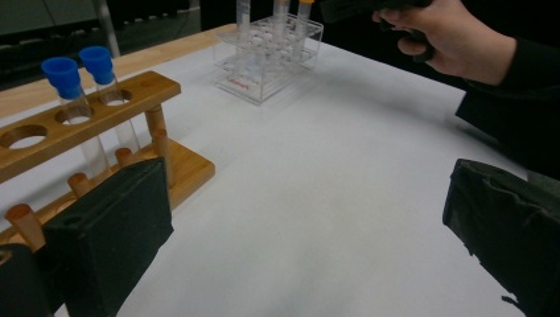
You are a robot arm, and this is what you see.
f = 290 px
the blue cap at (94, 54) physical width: 1.5cm
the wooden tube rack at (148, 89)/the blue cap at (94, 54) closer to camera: the blue cap
